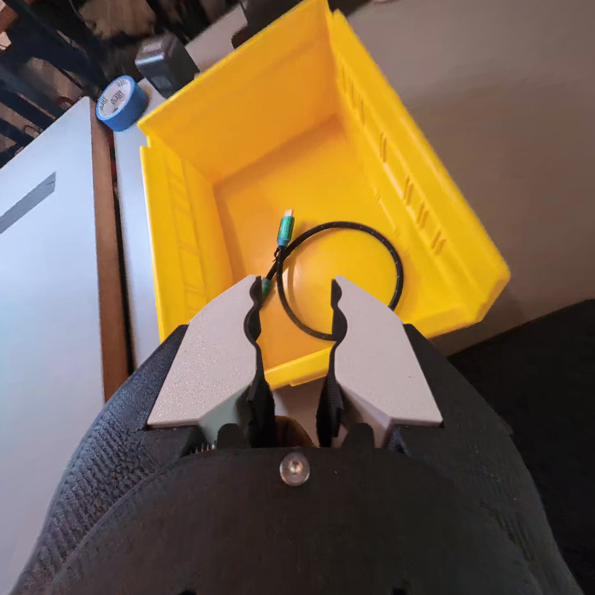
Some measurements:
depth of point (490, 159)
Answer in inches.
around 9.1 in

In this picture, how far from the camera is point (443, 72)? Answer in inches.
around 10.5 in

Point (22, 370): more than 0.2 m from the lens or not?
yes

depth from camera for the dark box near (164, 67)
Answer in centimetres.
around 37.3 cm

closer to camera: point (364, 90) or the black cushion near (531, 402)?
the black cushion near (531, 402)

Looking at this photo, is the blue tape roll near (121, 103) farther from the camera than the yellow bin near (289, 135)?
yes

